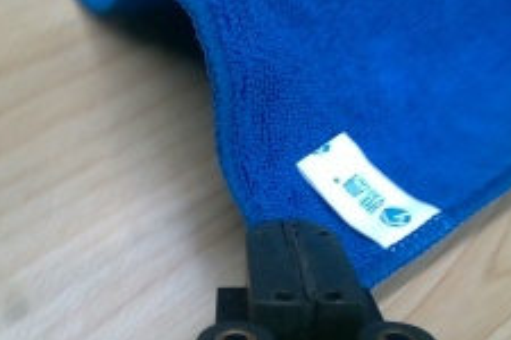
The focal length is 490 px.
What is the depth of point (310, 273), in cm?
8.5
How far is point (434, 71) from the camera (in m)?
0.17
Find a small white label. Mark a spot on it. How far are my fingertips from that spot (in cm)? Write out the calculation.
Where the fingertips would meet: at (279, 266), depth ≈ 11.4 cm
Small white label: at (382, 211), depth ≈ 11.9 cm
Ahead = object depth - fingertip depth = 11.9 - 11.4 = 0.5 cm
Right of the fingertips ≈ 2.6 cm
Down from the fingertips ≈ -1.3 cm
Distance = sqrt(ahead^2 + right^2 + down^2) = sqrt(0.5^2 + 2.6^2 + (-1.3)^2) = 2.9 cm
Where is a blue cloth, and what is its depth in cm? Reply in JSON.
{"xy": [462, 60], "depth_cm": 17.3}
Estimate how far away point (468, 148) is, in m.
0.16
